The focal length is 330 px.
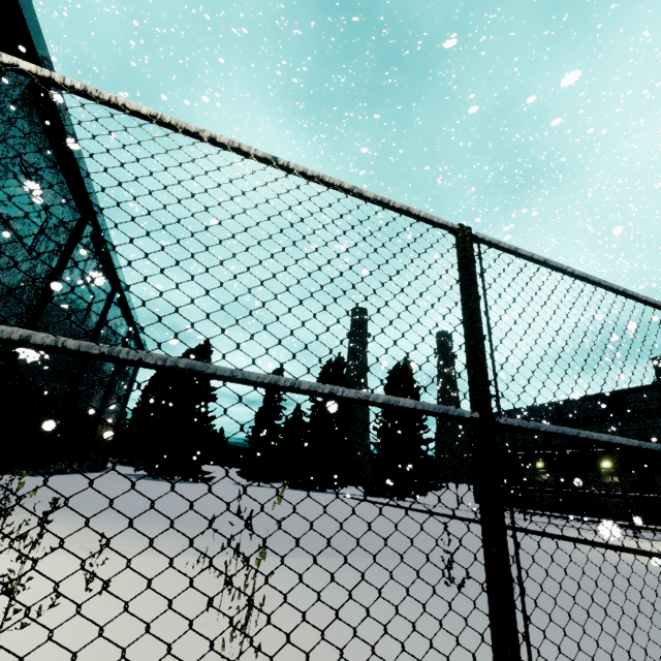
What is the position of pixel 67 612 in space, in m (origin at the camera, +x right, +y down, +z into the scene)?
(-1.67, 1.80, 2.10)

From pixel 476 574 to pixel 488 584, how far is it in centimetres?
291

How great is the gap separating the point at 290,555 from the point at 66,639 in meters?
3.61

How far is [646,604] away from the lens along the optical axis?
345 centimetres

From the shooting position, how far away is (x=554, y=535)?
1025cm

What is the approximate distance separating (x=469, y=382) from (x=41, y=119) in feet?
71.7

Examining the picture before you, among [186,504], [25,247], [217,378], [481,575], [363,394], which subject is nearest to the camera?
[217,378]

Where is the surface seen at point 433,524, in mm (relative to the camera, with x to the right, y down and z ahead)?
(3510, 6615, 11289)

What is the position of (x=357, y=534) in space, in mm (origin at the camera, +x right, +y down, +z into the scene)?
(621, 4629, 7500)

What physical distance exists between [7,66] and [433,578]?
18.1 feet

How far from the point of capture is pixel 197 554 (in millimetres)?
4461

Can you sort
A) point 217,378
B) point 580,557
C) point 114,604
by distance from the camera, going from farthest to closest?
point 580,557
point 114,604
point 217,378

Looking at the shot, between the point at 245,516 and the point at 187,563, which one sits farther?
the point at 245,516

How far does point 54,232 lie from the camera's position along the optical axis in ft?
61.4

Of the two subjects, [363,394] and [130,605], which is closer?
[363,394]

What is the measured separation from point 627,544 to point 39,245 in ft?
89.3

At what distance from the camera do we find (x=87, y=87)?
2.03 meters

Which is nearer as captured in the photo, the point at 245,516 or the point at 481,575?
the point at 481,575

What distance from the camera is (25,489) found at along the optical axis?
10594mm

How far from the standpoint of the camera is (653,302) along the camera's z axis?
11.8 ft

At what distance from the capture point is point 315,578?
129 inches

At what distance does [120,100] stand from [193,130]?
44cm

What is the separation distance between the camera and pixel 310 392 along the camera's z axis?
72.1 inches
